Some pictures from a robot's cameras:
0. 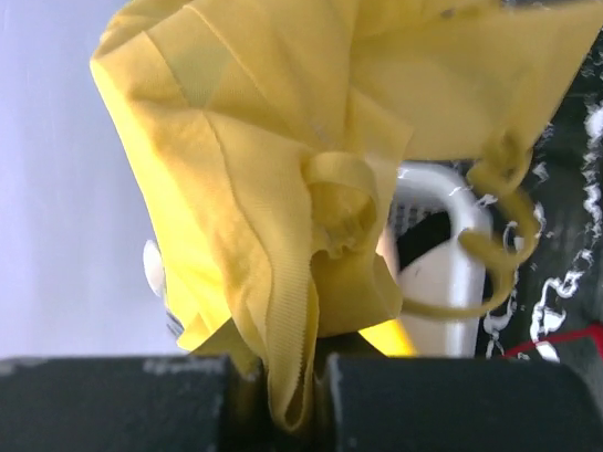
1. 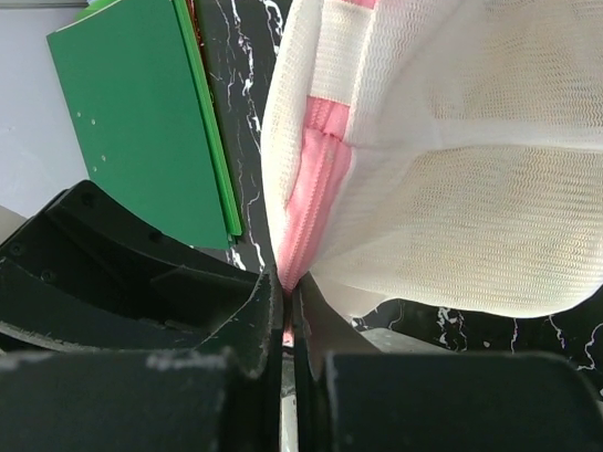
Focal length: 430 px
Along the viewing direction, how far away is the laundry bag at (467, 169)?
It's roughly 0.189 meters from the lens.
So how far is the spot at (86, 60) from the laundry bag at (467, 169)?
0.565 meters
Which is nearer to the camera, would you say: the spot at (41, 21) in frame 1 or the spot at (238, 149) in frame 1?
The spot at (238, 149) in frame 1, by the look of it.
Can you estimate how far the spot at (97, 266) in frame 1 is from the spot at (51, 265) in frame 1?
About 0.019 meters apart.
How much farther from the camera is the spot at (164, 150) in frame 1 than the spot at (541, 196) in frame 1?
0.364 meters more distance.
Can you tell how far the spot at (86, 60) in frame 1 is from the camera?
Looks like 0.572 meters.
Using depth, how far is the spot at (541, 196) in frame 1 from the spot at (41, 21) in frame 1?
roughly 0.701 meters
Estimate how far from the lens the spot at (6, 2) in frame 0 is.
It's 0.664 meters away.
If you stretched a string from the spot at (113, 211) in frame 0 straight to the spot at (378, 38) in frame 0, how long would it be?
Around 0.807 meters.
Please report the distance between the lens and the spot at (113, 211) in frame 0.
Around 0.838 meters.
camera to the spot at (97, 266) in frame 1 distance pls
The spot at (97, 266) in frame 1 sits about 0.185 meters away.
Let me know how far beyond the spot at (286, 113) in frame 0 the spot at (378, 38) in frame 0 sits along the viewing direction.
Roughly 0.040 meters.
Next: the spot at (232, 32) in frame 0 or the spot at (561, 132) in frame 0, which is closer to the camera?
Closer: the spot at (232, 32) in frame 0
